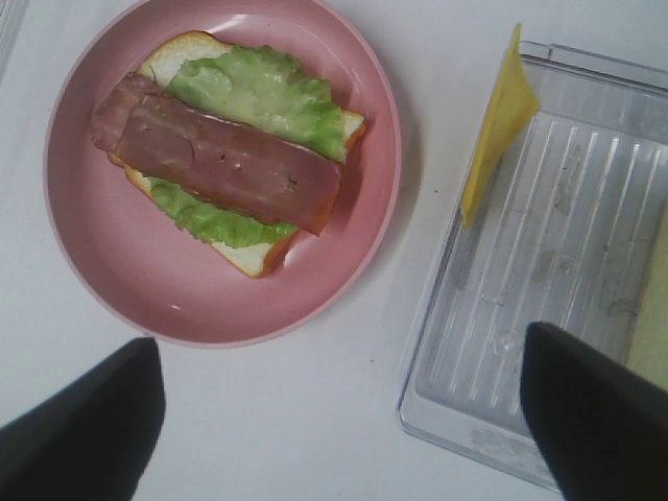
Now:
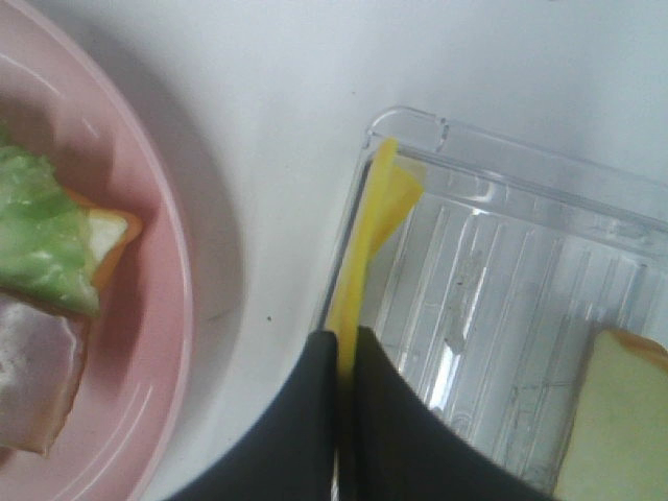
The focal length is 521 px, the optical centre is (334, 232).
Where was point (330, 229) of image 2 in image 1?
[477, 135]
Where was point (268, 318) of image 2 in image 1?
[435, 191]
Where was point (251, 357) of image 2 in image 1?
[424, 214]
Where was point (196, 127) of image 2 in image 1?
[398, 76]
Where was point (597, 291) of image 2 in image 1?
[667, 178]
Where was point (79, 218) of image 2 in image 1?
[340, 113]
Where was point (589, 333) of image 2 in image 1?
[662, 207]
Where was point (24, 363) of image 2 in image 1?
[310, 185]
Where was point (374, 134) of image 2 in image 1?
hidden
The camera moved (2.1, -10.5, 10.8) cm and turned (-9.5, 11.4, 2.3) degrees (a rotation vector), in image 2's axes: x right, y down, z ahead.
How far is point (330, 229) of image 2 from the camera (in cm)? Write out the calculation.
Same point in image 1: (477, 135)
Lens distortion: small
Corrected for the turn = (477, 135) rotated by (9.5, -11.4, -2.3) degrees = (368, 43)
Shift in y = 43 − 229 = -186 px
Pixels from centre = 43 − 232 = -189 px
Depth = (focal length × move down − pixels from centre × move ahead) / shift = (521 × (-10.5) − (-189) × 10.8) / (-186) = (-5470.5 − (-2041.2)) / (-186) = -3429.3 / (-186) = 18.4 cm
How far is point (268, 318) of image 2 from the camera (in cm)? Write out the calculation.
Same point in image 1: (435, 191)
Lens distortion: small
Corrected for the turn = (435, 191) rotated by (9.5, -11.4, -2.3) degrees = (328, 101)
Shift in y = 101 − 318 = -217 px
Pixels from centre = 101 − 232 = -131 px
Depth = (focal length × move down − pixels from centre × move ahead) / shift = (521 × (-10.5) − (-131) × 10.8) / (-217) = (-5470.5 − (-1414.8)) / (-217) = -4055.7 / (-217) = 18.7 cm
